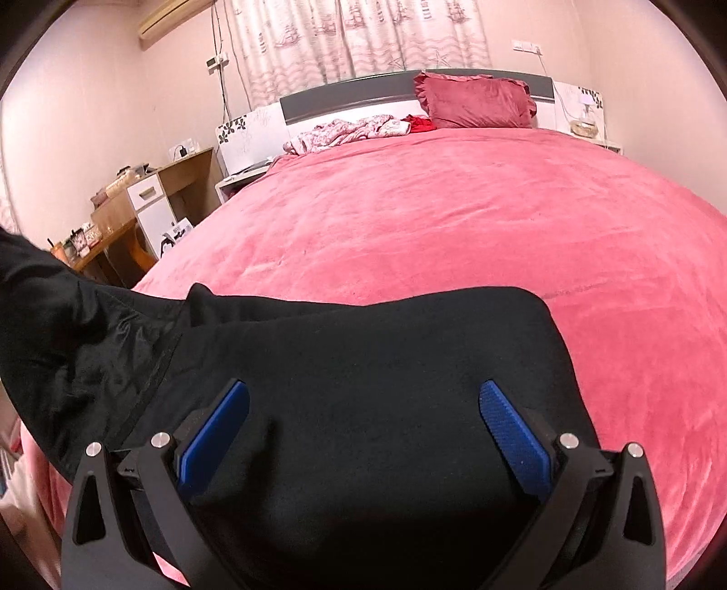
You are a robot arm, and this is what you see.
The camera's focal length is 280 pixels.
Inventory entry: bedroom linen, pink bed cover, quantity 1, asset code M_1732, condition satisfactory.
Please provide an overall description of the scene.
The scene is a bedroom in which a large bed with a pink cover fills much of the view, and a dark red pillow and a crumpled patterned cloth lie near the headboard. A black cloth item is spread across the near part of the bed, in front of a gripper with blue pads. A wooden desk stands to the left, and patterned curtains hang on the far wall.
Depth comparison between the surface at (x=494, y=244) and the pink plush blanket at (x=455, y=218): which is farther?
The pink plush blanket at (x=455, y=218)
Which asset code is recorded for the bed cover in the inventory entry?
M_1732
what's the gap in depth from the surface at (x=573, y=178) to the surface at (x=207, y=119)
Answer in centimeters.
118 cm
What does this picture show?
The picture shows a gripper with blue pads in front of a black cloth item on a pink-covered bed in a bedroom.
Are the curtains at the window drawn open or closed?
Drawn closed.
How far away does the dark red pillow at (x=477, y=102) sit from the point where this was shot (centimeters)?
124 cm
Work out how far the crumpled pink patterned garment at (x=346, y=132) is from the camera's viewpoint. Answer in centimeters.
129 cm
